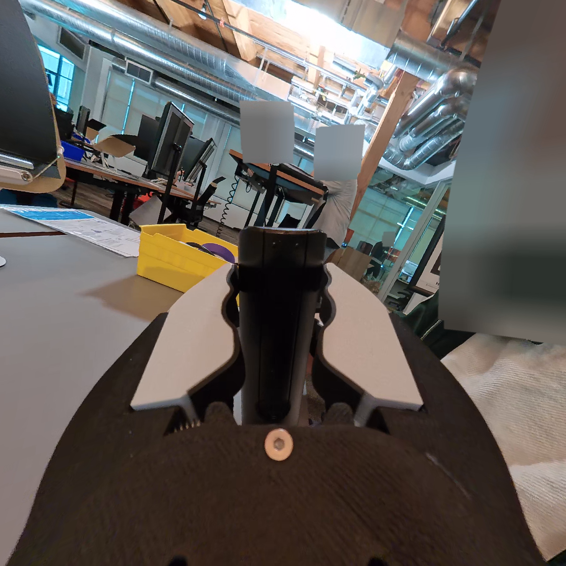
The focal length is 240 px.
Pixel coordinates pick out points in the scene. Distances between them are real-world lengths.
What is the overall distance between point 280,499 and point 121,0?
681.5 centimetres

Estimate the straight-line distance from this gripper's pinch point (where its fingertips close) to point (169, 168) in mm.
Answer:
1427

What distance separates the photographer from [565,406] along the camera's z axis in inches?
7.68

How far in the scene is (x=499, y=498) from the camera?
0.150 ft

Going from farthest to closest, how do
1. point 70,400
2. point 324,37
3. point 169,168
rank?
point 324,37 → point 169,168 → point 70,400

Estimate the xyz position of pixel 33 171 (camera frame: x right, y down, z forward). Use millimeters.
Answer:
(-340, -152, 324)

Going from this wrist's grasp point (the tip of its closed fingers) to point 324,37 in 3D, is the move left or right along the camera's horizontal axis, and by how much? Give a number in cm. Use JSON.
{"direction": "right", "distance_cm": 38.3}

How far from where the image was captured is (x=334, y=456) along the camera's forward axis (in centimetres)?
4.8

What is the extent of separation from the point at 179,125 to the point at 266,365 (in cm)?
146.5

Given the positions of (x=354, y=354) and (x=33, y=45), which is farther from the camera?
(x=33, y=45)

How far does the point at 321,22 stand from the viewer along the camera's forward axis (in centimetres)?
207.3

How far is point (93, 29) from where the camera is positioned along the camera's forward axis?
14.161 ft

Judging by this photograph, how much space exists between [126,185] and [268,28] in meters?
3.180

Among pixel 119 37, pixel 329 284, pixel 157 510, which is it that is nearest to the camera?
pixel 157 510

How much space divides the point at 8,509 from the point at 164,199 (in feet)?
4.542

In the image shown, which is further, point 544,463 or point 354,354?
point 544,463

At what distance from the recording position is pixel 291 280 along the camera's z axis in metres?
0.119

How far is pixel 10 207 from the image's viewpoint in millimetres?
548

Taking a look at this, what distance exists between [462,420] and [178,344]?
0.268 ft

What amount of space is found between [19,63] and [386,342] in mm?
524

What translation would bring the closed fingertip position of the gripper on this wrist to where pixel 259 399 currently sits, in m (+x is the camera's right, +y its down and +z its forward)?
(-0.013, 0.080, 0.000)

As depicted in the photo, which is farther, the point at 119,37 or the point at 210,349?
the point at 119,37

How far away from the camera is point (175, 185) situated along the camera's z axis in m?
4.315

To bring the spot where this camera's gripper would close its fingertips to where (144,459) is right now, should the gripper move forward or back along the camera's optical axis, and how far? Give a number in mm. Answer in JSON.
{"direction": "back", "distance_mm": 96}

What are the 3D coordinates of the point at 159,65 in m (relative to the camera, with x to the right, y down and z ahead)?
(-2.396, -4.222, 4.611)

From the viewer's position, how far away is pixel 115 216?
9.644ft

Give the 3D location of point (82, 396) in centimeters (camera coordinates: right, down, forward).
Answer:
(-18.7, 10.6, 22.1)
